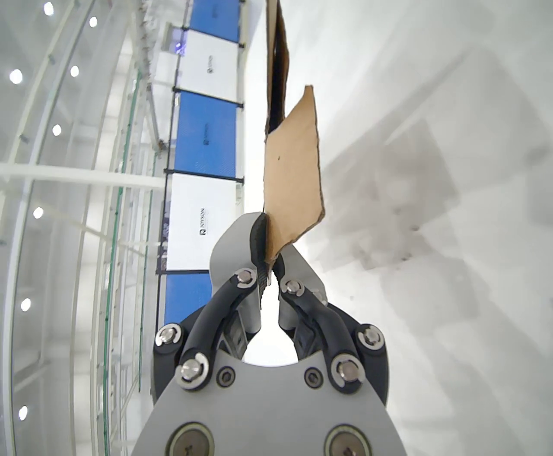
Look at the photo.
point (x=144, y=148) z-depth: 16 feet.
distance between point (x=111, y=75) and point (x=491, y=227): 22 feet.
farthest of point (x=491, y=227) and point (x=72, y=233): Point (x=72, y=233).
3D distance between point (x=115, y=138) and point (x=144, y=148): 2 feet.
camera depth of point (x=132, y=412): 13 feet.
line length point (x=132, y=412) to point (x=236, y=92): 21 feet.
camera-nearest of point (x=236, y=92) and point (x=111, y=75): Point (x=236, y=92).
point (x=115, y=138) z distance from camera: 15 feet.
